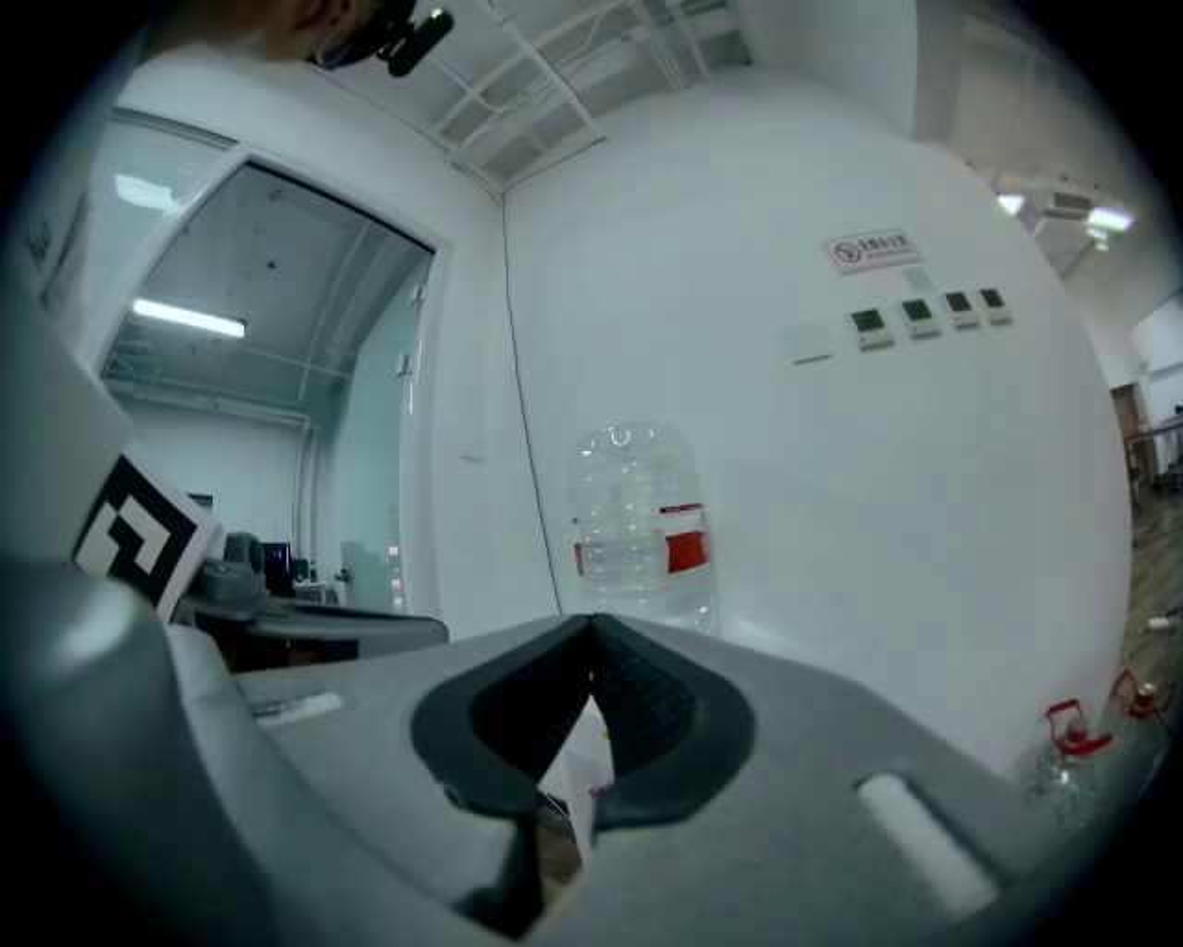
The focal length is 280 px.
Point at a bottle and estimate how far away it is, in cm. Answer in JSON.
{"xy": [636, 522], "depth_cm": 42.7}
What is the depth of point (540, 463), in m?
0.845
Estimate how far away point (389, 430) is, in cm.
86.5
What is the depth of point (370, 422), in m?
1.016
